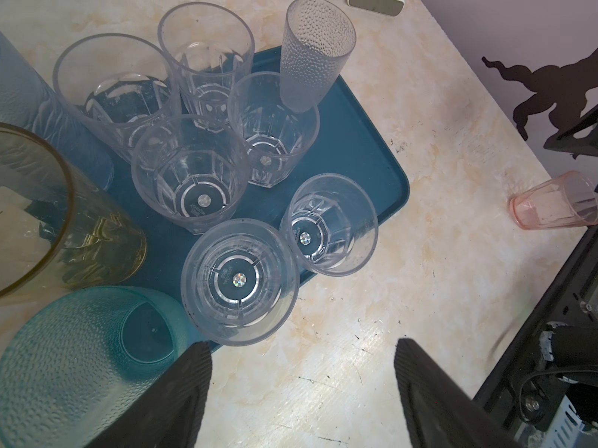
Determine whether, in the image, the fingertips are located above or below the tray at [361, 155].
below
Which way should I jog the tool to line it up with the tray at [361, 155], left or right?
right
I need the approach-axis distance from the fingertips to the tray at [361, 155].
11.4 in
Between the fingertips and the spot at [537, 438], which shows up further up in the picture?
the fingertips
